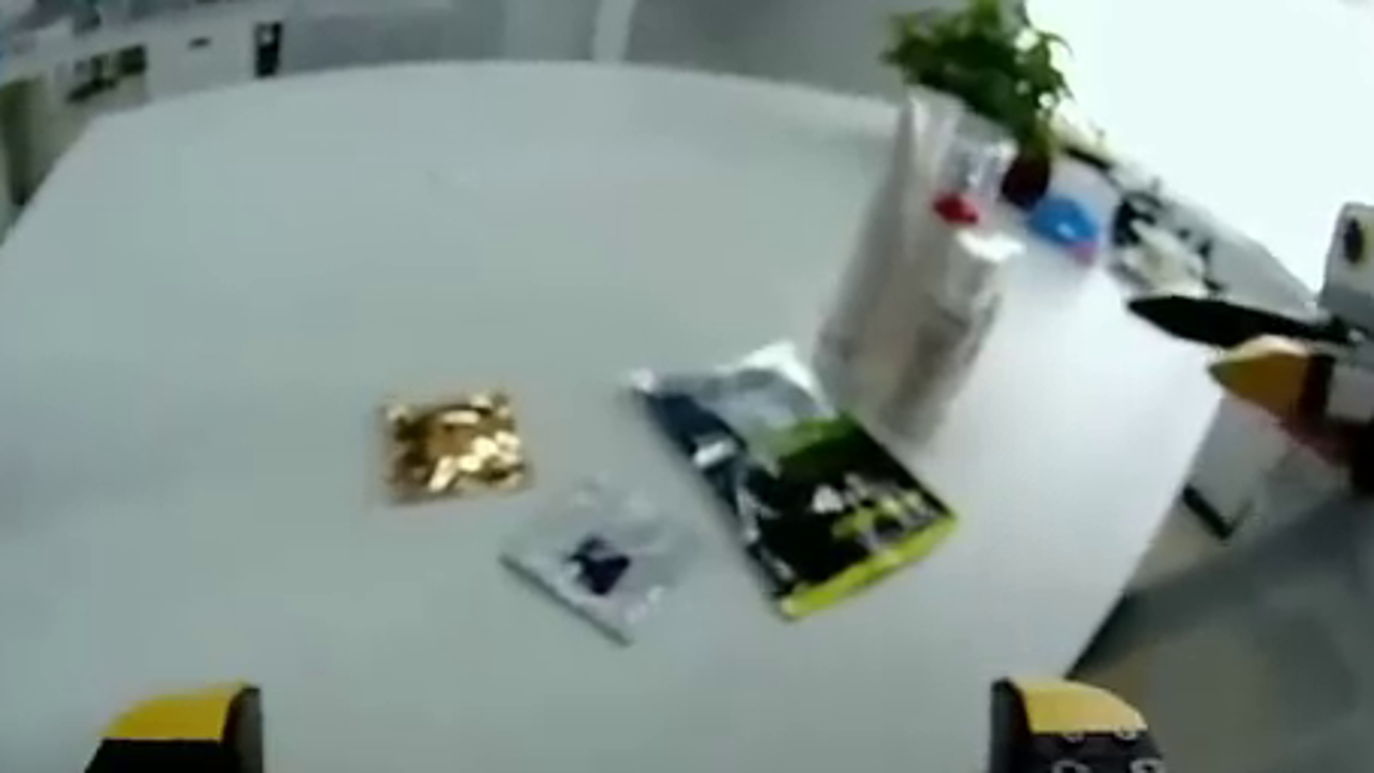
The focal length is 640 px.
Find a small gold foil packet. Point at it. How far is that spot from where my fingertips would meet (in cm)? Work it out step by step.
Where the fingertips would meet: pixel (593, 664), depth ≈ 12.4 cm
Small gold foil packet: pixel (454, 445), depth ≈ 29.5 cm
Forward = object depth − fingertip depth = 29.5 − 12.4 = 17.1 cm
Right of the fingertips ≈ -6.8 cm
Down from the fingertips ≈ -3.7 cm
Straight-line distance = √(forward² + right² + down²) = √(17.1² + (-6.8)² + (-3.7)²) = 18.8 cm
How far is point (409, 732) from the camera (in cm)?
19.0
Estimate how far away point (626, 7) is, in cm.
255.8
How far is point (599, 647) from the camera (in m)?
0.228
